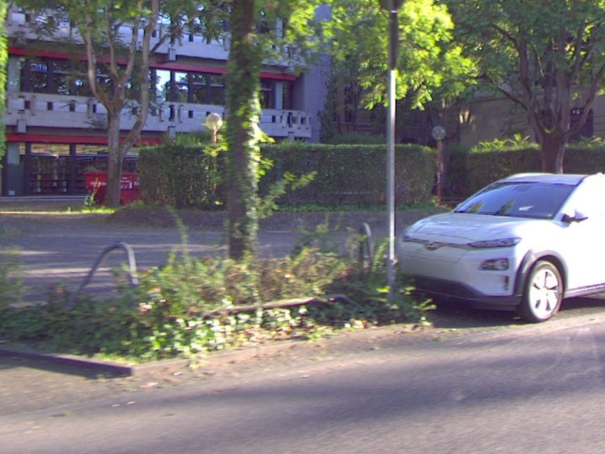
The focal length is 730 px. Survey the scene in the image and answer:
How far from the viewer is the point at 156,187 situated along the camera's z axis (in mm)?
21193

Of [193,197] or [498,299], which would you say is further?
[193,197]

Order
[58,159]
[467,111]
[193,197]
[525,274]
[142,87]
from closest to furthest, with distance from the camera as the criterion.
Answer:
[525,274] < [193,197] < [142,87] < [58,159] < [467,111]

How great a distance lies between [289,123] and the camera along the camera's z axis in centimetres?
4552

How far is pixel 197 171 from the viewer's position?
65.1 ft

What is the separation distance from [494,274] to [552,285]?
3.00 feet

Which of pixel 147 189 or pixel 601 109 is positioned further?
pixel 601 109

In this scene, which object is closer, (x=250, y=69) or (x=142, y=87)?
(x=250, y=69)

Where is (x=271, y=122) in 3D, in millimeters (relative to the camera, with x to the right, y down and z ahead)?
(-1969, -6221, 44631)

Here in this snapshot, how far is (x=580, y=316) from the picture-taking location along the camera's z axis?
27.0 feet

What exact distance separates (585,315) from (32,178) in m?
34.5

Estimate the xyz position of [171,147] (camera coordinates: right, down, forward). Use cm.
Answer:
(-372, -217, 2026)

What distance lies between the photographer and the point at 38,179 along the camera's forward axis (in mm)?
42597

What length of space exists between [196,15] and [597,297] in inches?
978

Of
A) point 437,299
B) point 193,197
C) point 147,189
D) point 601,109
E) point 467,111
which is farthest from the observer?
point 467,111

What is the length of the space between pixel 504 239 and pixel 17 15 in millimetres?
34167

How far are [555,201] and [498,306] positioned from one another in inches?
52.0

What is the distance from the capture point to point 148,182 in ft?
71.3

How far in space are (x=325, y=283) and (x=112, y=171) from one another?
72.0ft

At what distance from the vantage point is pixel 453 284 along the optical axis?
8.11 m

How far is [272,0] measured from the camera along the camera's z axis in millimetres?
11688

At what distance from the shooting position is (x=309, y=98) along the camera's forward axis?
47590 mm

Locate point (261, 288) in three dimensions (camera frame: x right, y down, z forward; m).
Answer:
(-0.41, 0.56, 7.10)
